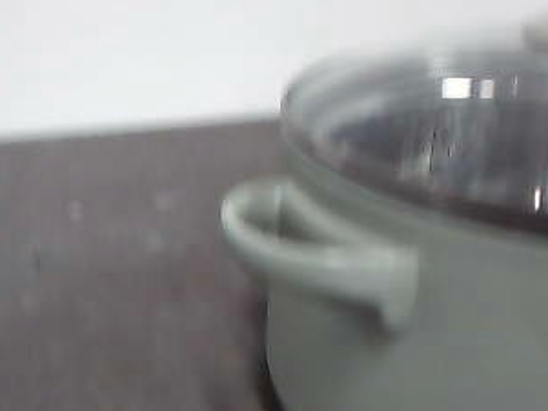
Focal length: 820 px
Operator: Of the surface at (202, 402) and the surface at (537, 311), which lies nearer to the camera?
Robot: The surface at (537, 311).
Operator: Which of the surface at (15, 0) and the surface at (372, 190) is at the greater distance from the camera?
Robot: The surface at (15, 0).
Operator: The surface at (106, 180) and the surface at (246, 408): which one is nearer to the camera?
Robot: The surface at (246, 408).
